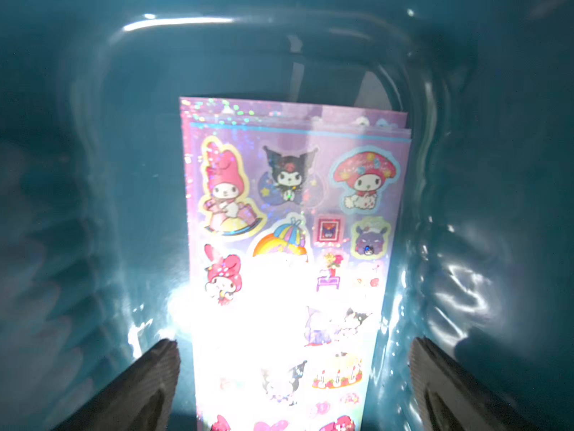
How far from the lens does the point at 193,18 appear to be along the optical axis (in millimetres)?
84

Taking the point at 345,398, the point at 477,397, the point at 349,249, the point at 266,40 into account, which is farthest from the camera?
the point at 345,398

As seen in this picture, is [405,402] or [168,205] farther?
[405,402]

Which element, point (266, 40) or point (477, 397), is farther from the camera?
point (266, 40)

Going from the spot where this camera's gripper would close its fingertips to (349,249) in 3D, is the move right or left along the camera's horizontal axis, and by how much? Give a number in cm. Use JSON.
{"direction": "right", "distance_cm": 2.7}

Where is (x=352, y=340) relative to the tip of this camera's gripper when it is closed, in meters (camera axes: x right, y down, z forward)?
(0.032, 0.010, 0.028)

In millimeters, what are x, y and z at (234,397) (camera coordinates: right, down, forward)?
(-28, 91, 130)

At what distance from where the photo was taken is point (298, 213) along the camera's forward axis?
10.3 centimetres

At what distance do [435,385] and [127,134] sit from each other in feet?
0.467

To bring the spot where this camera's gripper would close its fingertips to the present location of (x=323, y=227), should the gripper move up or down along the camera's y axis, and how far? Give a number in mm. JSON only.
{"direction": "up", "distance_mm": 45}

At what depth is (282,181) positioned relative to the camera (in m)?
0.099

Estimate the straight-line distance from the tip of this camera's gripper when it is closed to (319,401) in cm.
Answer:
6.1

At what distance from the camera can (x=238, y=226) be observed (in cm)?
10.3

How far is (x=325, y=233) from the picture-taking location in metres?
0.106

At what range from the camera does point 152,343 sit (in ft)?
0.405

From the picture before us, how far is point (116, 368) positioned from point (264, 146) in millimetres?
128

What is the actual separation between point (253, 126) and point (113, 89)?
5.4 centimetres

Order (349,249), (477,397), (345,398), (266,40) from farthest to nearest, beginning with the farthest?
(345,398), (349,249), (266,40), (477,397)

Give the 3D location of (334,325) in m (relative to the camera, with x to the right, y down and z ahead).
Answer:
(0.024, 0.051, 0.120)

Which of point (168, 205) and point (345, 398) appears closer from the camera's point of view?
point (168, 205)

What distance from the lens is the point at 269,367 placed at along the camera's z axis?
0.126 metres

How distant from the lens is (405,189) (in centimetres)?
10.3

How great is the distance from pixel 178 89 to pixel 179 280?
0.077 meters

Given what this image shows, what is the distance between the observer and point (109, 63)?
0.290 ft

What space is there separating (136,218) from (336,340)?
0.109m

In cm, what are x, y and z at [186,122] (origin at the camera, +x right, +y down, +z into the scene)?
(-3.8, -3.3, 9.2)

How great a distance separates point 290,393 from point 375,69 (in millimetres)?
150
